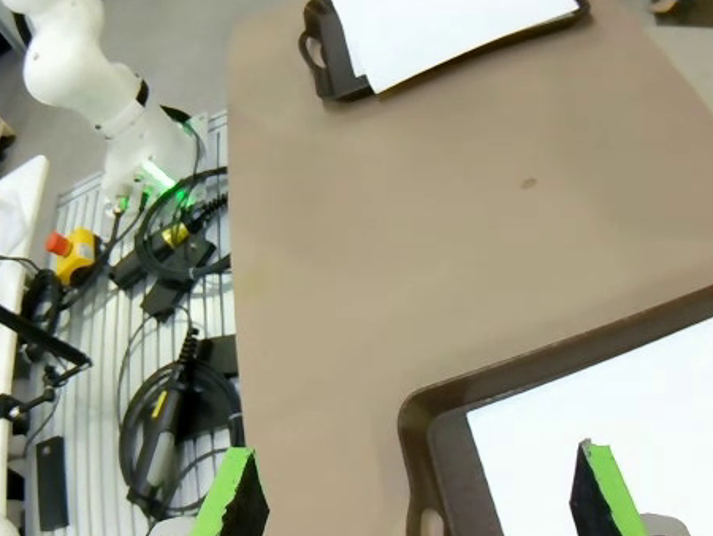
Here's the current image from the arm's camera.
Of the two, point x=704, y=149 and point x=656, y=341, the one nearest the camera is point x=656, y=341.
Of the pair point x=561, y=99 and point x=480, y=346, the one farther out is point x=561, y=99.
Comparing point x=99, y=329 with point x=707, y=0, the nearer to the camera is point x=99, y=329.
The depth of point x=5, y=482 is 77 cm.
